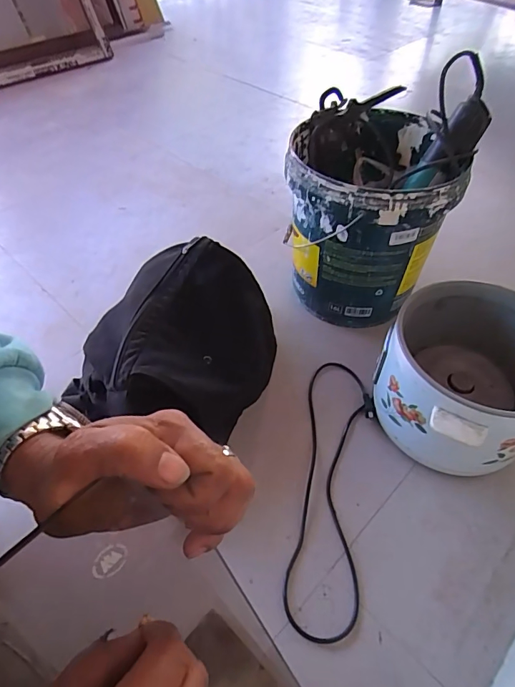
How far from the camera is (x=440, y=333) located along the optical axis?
27.37 inches

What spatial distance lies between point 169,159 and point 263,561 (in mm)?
1168

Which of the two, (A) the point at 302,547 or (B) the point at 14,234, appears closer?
(A) the point at 302,547

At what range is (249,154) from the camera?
4.302 feet

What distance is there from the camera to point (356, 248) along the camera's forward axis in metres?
0.717

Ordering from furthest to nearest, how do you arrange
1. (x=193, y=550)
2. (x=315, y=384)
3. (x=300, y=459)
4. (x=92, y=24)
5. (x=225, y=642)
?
(x=92, y=24), (x=315, y=384), (x=300, y=459), (x=225, y=642), (x=193, y=550)

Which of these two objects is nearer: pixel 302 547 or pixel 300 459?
pixel 302 547

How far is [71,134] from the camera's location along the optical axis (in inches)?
59.14

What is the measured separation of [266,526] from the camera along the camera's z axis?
2.055ft

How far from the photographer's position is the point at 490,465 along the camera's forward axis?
620 millimetres

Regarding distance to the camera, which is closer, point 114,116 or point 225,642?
point 225,642

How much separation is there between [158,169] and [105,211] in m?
0.227

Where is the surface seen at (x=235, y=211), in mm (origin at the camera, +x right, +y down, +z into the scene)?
(-58, -353, 1148)

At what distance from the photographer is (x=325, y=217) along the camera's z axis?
2.294ft

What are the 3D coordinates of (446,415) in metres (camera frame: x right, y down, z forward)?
(0.243, 0.092, 0.552)

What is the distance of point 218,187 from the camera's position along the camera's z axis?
1185 millimetres

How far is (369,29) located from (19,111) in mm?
1596

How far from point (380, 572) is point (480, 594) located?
129 mm

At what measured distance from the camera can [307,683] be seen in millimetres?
505

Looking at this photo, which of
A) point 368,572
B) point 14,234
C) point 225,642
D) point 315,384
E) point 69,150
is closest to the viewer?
point 225,642

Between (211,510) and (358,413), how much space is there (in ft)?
1.753

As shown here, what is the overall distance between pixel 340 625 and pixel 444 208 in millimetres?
602

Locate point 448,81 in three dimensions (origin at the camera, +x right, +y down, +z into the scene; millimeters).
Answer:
(292, -398, 654)
